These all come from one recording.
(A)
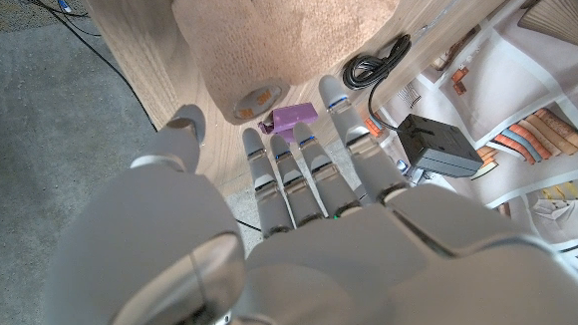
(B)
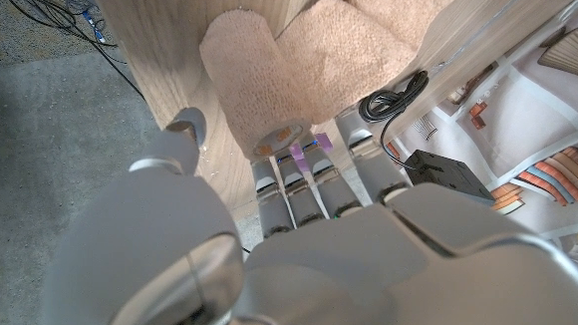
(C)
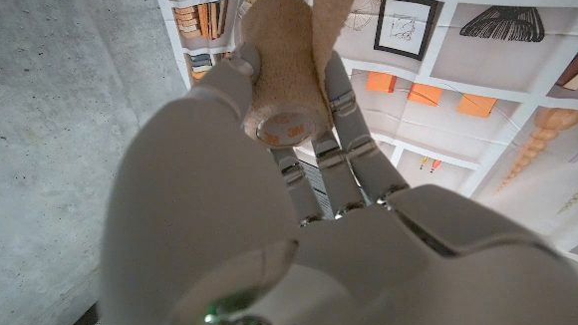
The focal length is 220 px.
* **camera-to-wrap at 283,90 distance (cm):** 11.4
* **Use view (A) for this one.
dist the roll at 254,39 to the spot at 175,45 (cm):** 8.6
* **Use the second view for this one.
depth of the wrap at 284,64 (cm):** 12.8
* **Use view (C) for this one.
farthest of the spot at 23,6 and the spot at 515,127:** spot at 23,6
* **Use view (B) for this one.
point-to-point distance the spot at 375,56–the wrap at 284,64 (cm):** 6.8
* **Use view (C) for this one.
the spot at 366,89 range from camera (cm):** 56.8
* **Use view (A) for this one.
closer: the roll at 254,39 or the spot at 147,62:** roll at 254,39
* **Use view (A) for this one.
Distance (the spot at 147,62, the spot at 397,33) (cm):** 35.9
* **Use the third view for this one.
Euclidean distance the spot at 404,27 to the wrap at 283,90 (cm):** 48.4
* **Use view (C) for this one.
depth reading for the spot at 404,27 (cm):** 47.2
